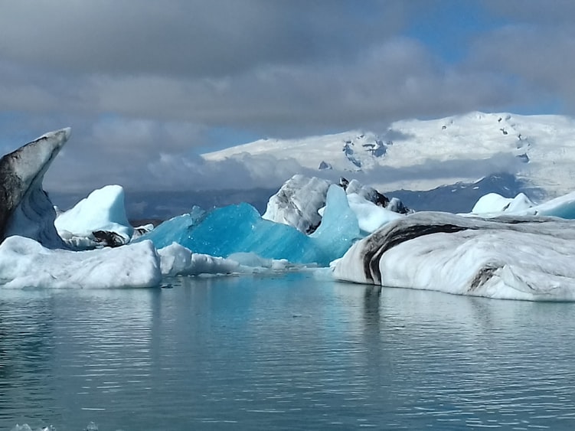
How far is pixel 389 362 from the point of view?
703 centimetres

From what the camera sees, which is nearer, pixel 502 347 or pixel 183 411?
pixel 183 411

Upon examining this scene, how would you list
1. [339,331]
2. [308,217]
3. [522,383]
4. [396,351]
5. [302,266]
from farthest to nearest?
[308,217] > [302,266] > [339,331] > [396,351] > [522,383]

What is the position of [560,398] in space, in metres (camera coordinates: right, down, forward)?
(1.75, 1.17, 5.58)

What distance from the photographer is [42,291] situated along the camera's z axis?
53.8ft

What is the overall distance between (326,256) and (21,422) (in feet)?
84.4

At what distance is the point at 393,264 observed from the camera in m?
17.0

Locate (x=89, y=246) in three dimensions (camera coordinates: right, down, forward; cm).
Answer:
(-719, 111, 3112)

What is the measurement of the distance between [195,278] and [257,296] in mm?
7640

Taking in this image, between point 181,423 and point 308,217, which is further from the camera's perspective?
point 308,217

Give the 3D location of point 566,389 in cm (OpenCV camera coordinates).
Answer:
(187, 117, 587)

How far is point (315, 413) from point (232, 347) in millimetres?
2870

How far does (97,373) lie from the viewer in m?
6.54

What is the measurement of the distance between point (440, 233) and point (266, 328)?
7656 millimetres

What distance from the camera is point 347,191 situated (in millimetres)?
43554

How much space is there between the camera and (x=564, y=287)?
12.6 metres

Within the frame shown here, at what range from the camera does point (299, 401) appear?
218 inches

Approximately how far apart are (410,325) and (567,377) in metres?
3.43

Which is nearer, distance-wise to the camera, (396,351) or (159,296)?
(396,351)

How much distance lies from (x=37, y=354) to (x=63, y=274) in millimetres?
10089

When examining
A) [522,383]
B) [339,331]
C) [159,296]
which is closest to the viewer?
[522,383]

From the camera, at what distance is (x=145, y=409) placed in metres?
5.27

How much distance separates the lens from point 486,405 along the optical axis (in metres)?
5.37
